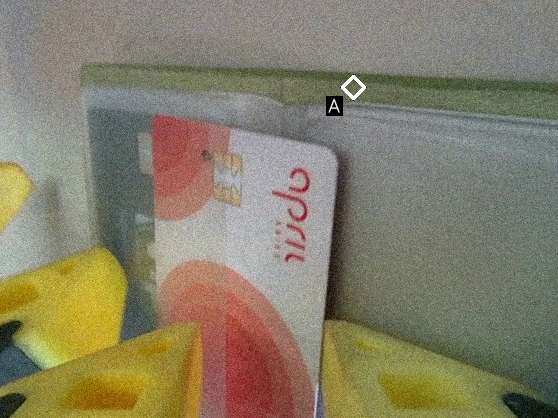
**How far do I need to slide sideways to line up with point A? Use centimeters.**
1.7 centimeters to the right.

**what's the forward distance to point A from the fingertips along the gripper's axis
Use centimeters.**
1.6 centimeters.

